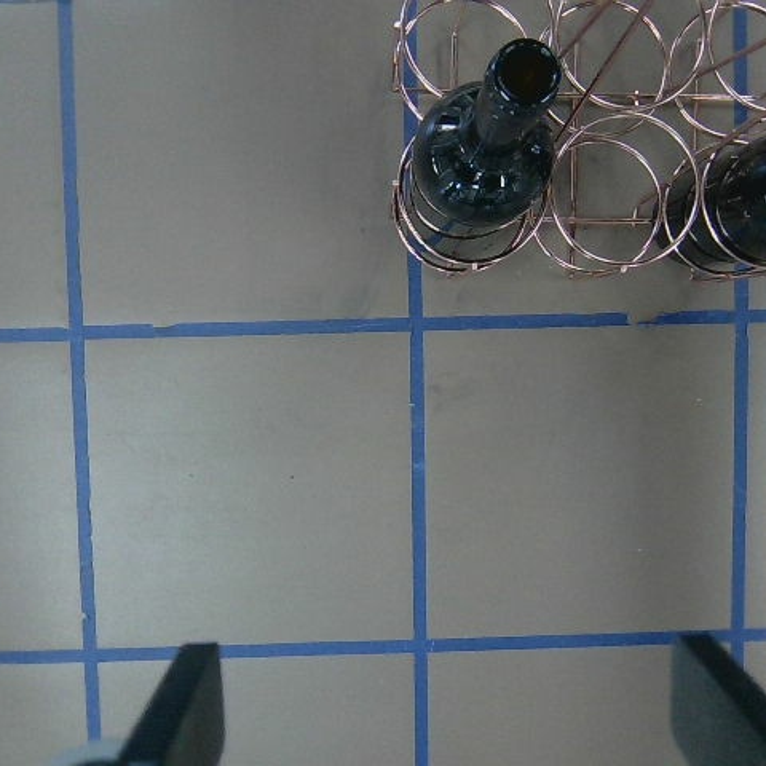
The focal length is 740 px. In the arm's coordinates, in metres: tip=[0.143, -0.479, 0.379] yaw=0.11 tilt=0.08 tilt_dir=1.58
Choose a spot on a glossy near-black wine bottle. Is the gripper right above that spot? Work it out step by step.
Glossy near-black wine bottle: at (484, 142)
Spot straight below the gripper: (401, 457)
Offset right in the image ≈ 0.034 m
Offset up in the image ≈ 0.164 m
Image right, in the arm's axes = (cos(yaw), sin(yaw)) = (cos(0.11), sin(0.11)) = (0.994, 0.110)
Image up, in the arm's axes = (-sin(yaw), cos(yaw)) = (-0.110, 0.994)
Move = offset right × image right + offset up × image up = 0.034 × (0.994, 0.110) + 0.164 × (-0.110, 0.994) = (0.016, 0.167) m
Goal = tip + move = (0.143, -0.479) + (0.016, 0.167) = (0.159, -0.312) m
Length of the move = √(0.016² + 0.167²) = 0.168 m
Lined up (within 0.02 m)? 0.168 ≥ 0.02, so no
